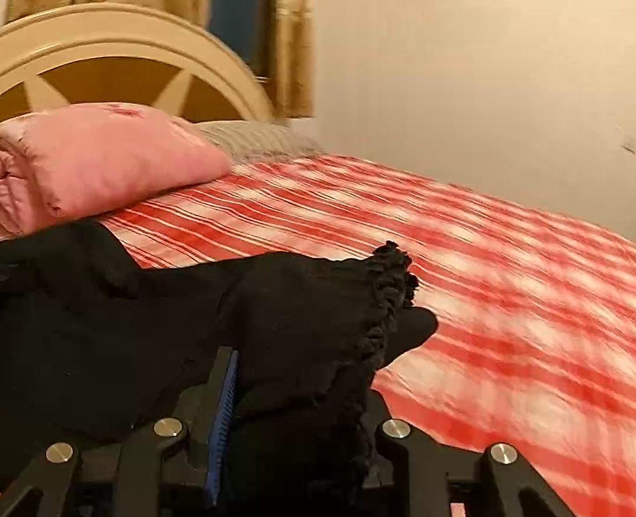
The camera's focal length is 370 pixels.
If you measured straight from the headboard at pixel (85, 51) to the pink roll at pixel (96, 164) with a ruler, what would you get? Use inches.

23.2 in.

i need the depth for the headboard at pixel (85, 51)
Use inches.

31.0 in.

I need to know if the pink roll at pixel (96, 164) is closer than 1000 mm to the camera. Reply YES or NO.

YES.

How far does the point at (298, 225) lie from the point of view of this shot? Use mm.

679 mm.

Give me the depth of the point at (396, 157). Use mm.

1841 mm.

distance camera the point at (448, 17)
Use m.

1.527 m.

